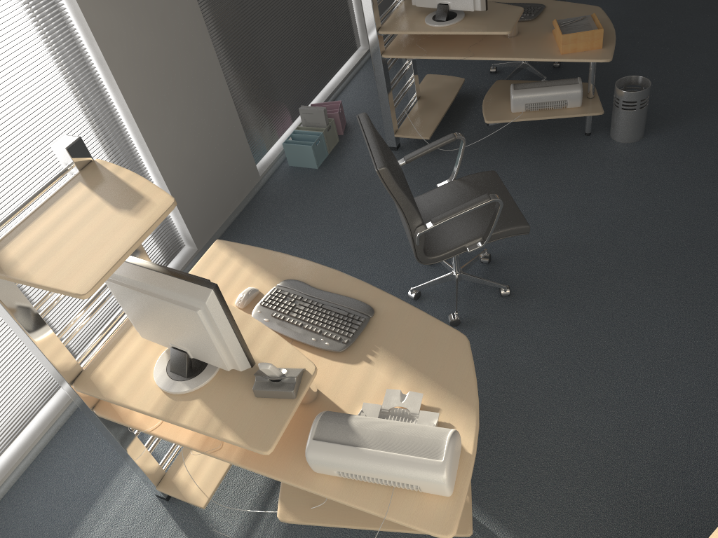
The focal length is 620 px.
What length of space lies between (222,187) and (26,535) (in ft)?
7.46

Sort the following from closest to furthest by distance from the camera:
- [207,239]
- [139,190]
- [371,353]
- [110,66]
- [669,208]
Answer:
[139,190] → [371,353] → [110,66] → [669,208] → [207,239]

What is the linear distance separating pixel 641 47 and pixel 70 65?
4.16 meters

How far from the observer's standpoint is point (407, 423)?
6.11ft

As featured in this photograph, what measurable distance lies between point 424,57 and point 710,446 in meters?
2.66

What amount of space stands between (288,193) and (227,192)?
16.9 inches

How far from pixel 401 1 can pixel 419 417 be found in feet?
10.4

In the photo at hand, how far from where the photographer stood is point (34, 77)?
2873mm

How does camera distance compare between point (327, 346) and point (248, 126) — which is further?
point (248, 126)

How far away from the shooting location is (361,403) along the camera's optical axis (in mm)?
2094

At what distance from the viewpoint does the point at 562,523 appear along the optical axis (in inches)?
94.7

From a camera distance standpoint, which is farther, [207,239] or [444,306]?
[207,239]

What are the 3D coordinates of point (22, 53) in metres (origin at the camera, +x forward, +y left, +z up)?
(2.83, 1.53, 0.98)

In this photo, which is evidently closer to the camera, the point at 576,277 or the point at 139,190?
the point at 139,190

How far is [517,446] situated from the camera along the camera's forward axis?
2668mm

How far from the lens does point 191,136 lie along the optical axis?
379 centimetres

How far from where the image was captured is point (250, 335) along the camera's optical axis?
220cm

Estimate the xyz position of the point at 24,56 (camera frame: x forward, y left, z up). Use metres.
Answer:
(2.81, 1.51, 0.96)

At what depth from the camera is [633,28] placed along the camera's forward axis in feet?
16.9

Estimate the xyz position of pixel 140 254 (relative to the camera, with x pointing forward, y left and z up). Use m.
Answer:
(2.39, 0.84, 0.06)

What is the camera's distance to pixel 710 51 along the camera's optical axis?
4680 mm

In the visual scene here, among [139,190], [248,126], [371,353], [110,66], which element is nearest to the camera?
[139,190]

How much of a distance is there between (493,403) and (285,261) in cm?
115
